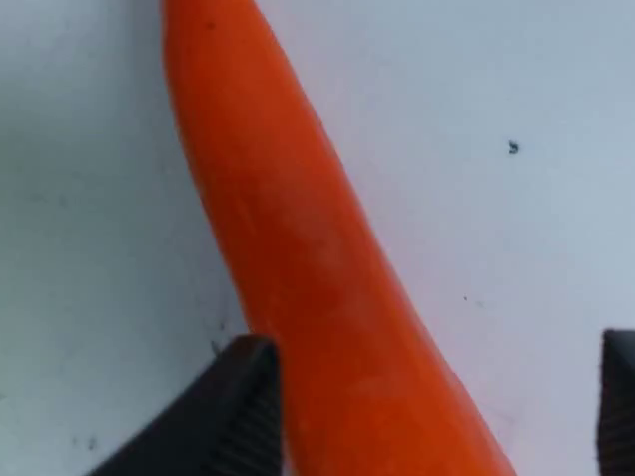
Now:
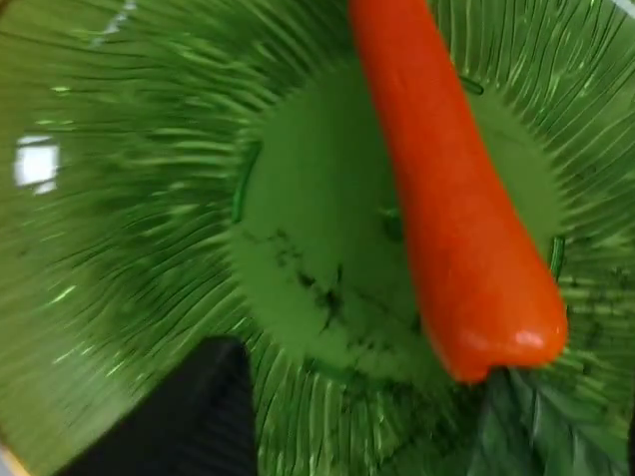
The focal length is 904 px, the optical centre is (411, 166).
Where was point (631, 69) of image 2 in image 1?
out of view
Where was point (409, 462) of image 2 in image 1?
out of view
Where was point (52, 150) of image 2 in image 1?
out of view
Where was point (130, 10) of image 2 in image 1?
out of view
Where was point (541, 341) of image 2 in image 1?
out of view
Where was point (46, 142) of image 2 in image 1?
out of view
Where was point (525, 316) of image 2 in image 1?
out of view
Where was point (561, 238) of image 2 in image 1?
out of view
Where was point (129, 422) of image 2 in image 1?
on the gripper
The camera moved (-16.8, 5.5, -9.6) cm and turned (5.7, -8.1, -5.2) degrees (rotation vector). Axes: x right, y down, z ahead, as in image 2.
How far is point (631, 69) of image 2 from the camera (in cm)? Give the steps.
Same point in image 1: out of view, so can't triangulate
Estimated depth ≈ 27.7 cm
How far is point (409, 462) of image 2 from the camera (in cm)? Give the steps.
Same point in image 1: out of view, so can't triangulate
Estimated depth ≈ 29.1 cm
